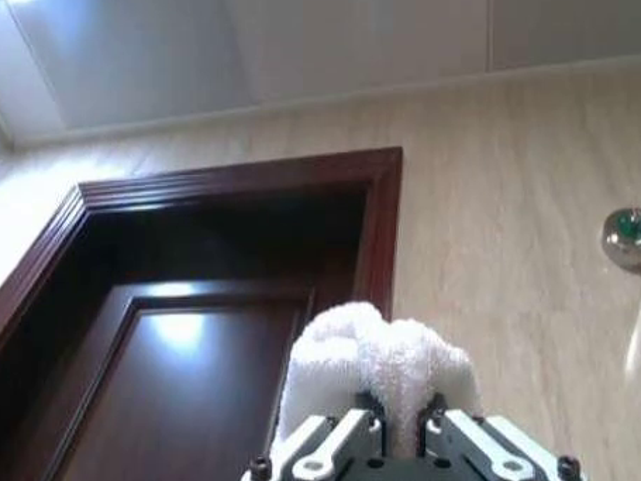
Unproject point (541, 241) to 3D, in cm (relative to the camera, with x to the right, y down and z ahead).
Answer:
(39.1, 0.1, 76.8)

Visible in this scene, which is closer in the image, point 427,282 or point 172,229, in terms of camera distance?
point 427,282

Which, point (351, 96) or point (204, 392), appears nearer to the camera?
point (204, 392)

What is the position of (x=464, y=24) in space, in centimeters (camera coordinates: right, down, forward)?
(34.5, -38.6, 107.1)

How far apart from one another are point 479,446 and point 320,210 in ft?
2.91

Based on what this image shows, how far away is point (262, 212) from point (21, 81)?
86.4 centimetres

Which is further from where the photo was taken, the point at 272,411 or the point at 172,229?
the point at 172,229

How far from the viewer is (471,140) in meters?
1.00

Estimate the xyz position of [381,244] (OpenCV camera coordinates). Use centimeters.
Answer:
(11.6, 0.6, 85.1)

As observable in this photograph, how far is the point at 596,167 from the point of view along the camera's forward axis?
845 mm

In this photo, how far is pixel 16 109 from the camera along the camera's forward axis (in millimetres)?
1489

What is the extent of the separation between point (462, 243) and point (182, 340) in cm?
60.0

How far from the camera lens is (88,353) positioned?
1055 mm

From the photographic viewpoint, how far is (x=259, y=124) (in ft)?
4.15

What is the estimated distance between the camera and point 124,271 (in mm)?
1197

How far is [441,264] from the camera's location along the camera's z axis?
0.80m

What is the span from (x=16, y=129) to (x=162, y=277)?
72.8 centimetres

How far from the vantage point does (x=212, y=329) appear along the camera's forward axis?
3.291 feet

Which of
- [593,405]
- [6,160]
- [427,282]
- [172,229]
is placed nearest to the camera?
[593,405]

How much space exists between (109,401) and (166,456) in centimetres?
19.4

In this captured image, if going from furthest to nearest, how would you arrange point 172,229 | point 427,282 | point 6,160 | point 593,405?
point 6,160 > point 172,229 > point 427,282 > point 593,405

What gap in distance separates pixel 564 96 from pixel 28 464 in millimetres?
1233

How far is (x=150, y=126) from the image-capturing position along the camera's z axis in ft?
4.63
